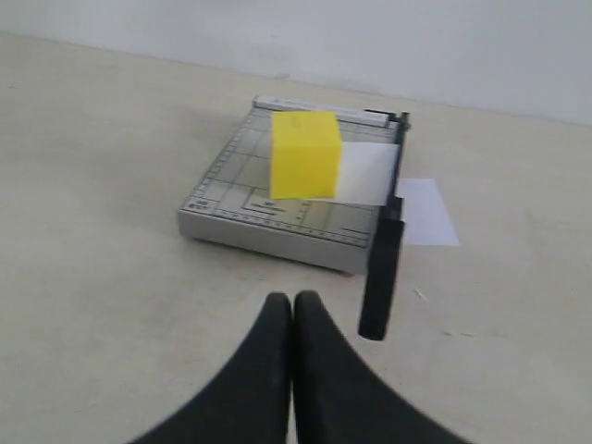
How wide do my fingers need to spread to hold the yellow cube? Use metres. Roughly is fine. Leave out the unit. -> 0.06
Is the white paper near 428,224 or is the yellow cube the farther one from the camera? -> white paper
